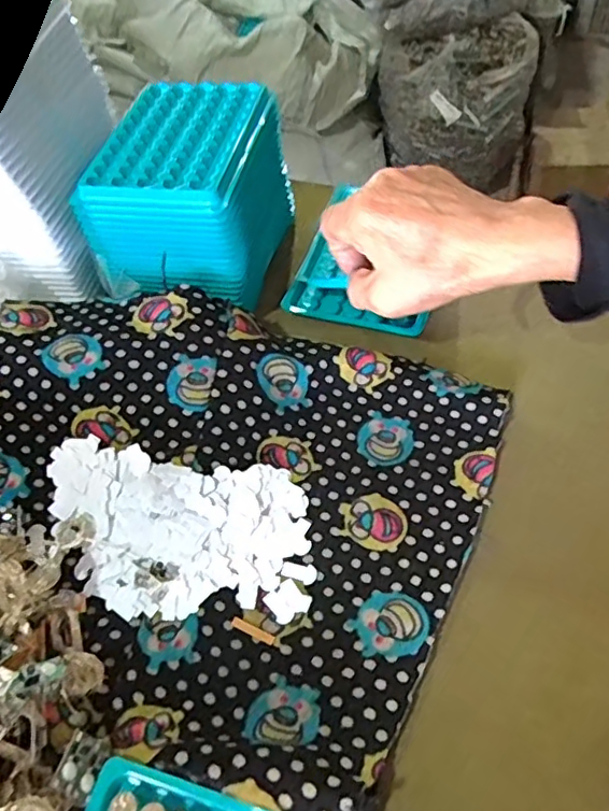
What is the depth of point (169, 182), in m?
0.359
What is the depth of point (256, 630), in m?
0.288
